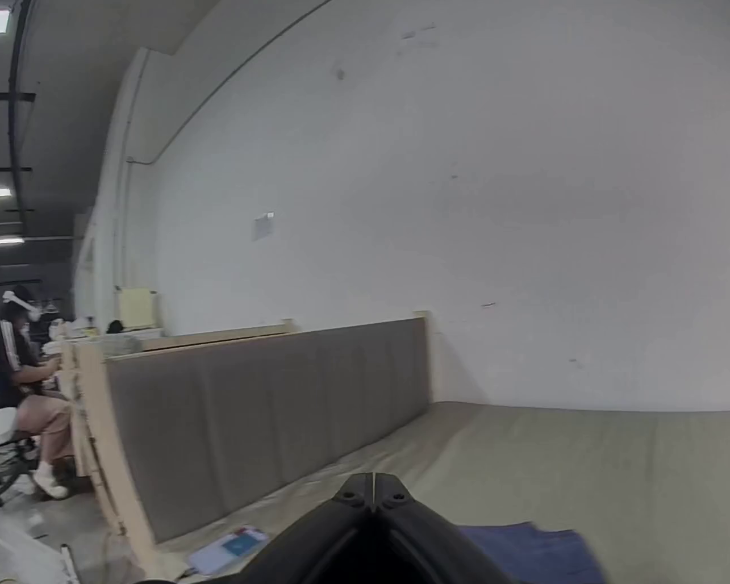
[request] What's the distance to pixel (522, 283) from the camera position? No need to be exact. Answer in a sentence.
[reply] Pixel (522, 283) appears at a camera distance of 111 centimeters.
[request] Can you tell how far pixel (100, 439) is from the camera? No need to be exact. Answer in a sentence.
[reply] The distance from the camera to pixel (100, 439) comes out to 44 centimeters.
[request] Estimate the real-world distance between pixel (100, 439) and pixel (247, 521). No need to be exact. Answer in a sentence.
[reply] The distance from pixel (100, 439) to pixel (247, 521) is 33 centimeters.
